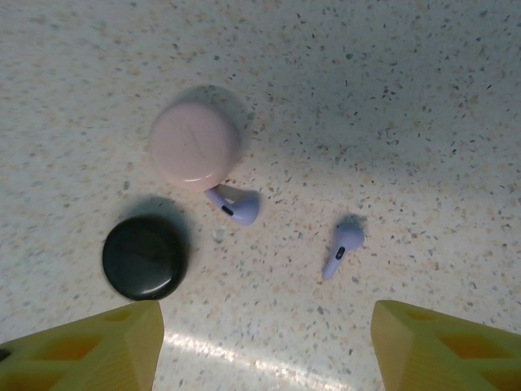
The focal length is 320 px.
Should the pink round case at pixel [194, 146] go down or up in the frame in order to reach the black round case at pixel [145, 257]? down
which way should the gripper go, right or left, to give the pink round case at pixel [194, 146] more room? right
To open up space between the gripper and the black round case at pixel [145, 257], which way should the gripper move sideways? right
